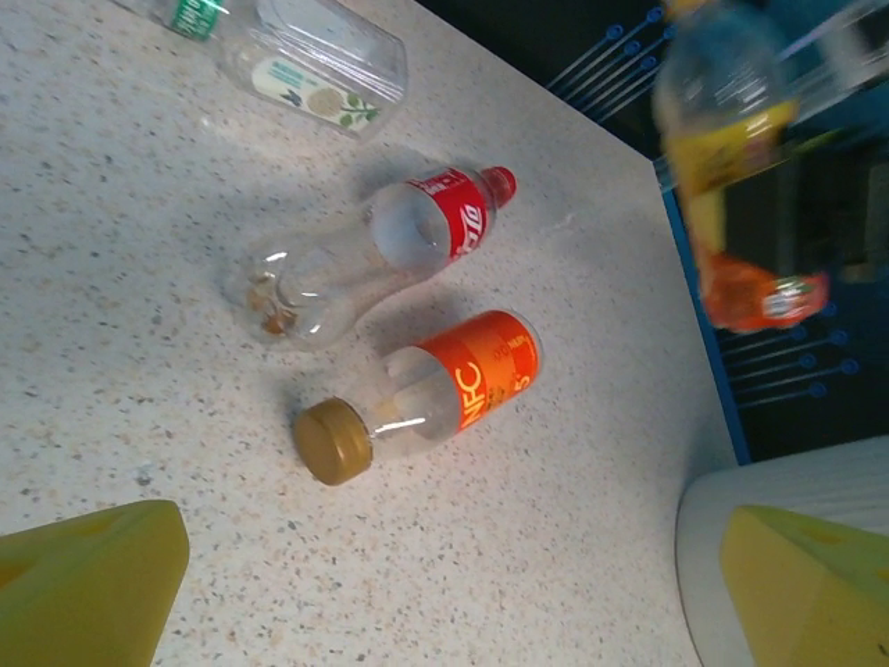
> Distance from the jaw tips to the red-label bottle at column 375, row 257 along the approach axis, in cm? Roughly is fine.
Approximately 20 centimeters.
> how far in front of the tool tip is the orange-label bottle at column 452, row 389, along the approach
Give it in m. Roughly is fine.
Around 0.17 meters to go.
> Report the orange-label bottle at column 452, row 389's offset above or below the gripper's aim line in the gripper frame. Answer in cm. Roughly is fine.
Go 8 centimeters down.
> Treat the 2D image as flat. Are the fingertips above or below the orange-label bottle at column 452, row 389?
In the 2D image, the fingertips are below the orange-label bottle at column 452, row 389.
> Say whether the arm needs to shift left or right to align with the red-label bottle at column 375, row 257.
Hmm, left.
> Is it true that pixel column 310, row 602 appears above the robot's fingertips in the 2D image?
No.
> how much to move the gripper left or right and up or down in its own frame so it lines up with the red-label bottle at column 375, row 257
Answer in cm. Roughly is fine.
You'd move 4 centimeters left and 2 centimeters down.
